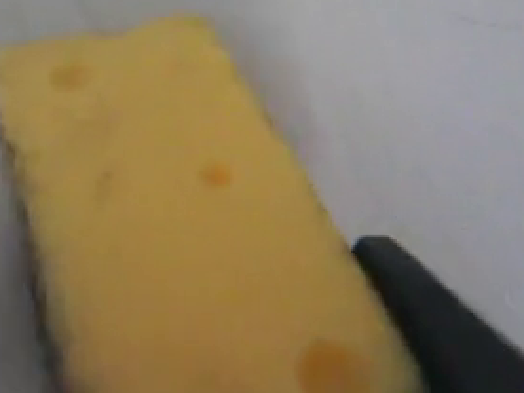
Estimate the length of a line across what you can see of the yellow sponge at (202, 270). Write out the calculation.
Real size ≈ 3.3 cm
Edges: (46, 306), (344, 239)
Size in the image = √((344 - 46)² + (306 - 239)²) = 305 px
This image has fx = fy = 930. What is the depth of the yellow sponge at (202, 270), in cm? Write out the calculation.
Distance = focal length · real size / size in the image = 930 · 3.3 / 305 = 10.1 cm
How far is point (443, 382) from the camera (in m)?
0.084
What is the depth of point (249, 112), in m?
0.120
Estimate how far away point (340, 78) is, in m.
0.147
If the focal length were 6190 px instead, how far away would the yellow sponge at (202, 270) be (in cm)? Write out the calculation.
Distance = focal length · real size / size in the image = 6190 · 3.3 / 305 = 67.0 cm
